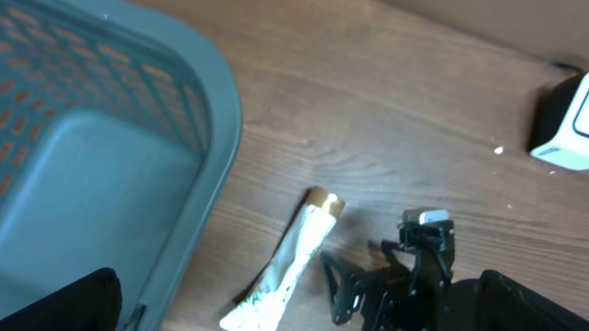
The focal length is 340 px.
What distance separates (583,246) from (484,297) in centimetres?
57.0

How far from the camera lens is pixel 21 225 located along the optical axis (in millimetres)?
419

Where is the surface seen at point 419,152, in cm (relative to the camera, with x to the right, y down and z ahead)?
(18.3, -2.0, 49.6)

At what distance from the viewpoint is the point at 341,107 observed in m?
0.497

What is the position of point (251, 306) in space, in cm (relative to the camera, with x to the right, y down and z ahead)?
(-5.2, 17.2, 40.7)

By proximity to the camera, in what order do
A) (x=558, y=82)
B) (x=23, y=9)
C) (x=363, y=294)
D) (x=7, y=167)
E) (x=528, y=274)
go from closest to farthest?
(x=23, y=9) → (x=363, y=294) → (x=7, y=167) → (x=528, y=274) → (x=558, y=82)

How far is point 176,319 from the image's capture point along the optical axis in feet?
1.399

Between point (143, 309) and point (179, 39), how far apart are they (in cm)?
15.2

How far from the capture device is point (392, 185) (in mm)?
483

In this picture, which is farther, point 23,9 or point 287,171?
point 287,171

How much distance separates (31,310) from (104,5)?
0.193 m

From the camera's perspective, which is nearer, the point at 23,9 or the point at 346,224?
the point at 23,9

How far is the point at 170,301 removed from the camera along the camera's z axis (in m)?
0.178

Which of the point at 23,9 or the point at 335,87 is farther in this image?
the point at 335,87

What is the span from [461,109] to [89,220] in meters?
0.546

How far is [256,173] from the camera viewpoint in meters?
0.468

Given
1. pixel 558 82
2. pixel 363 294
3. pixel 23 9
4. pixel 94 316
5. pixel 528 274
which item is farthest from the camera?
pixel 558 82

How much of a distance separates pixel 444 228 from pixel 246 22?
1.297 feet

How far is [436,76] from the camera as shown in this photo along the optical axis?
20.46 inches

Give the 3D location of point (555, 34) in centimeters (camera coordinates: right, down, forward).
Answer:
(37.9, -19.1, 48.8)

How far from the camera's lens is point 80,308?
0.081 m

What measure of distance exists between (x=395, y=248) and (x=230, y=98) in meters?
0.327

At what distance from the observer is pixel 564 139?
454 mm
